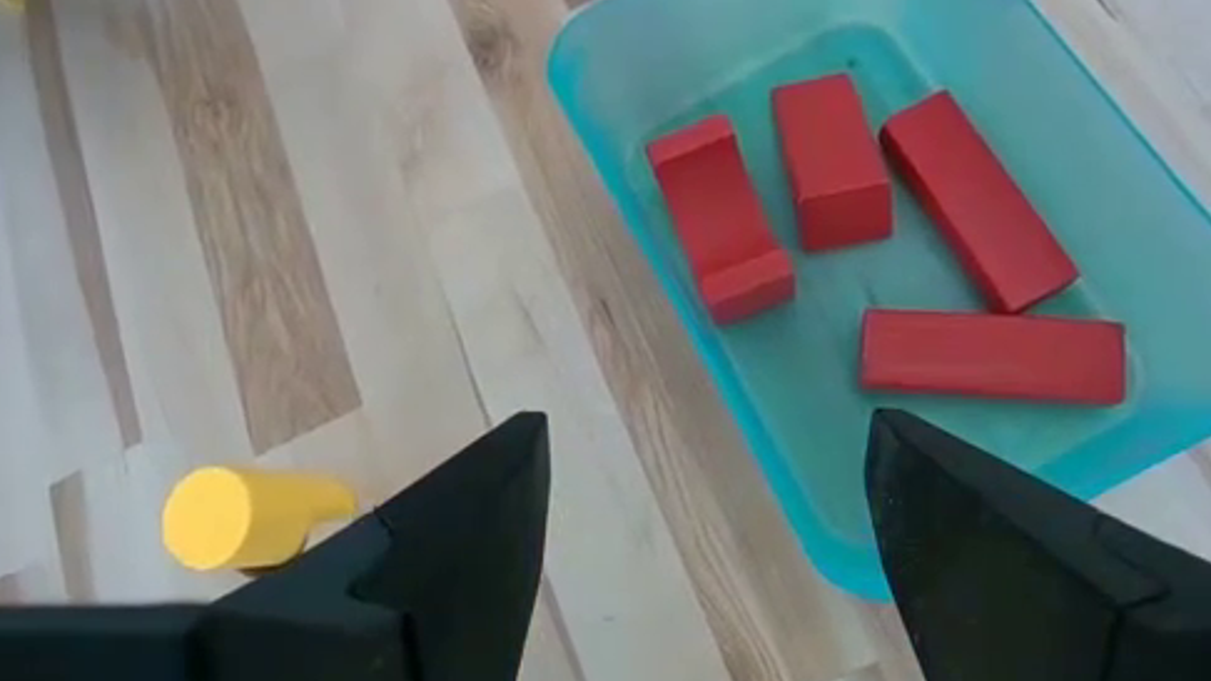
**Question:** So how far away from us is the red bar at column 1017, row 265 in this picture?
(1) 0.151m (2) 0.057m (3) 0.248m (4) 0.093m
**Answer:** 3

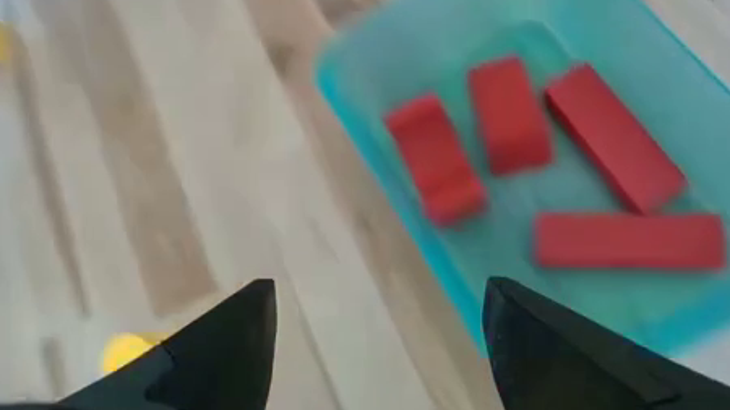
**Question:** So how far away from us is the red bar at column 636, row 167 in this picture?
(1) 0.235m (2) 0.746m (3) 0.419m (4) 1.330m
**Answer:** 1

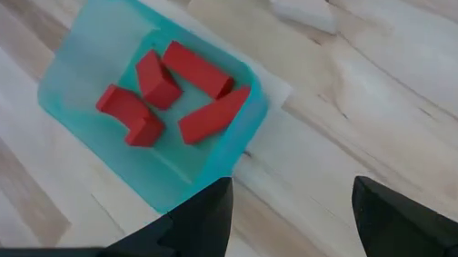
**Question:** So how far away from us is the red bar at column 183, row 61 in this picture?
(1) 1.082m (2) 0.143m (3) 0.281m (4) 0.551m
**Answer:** 3

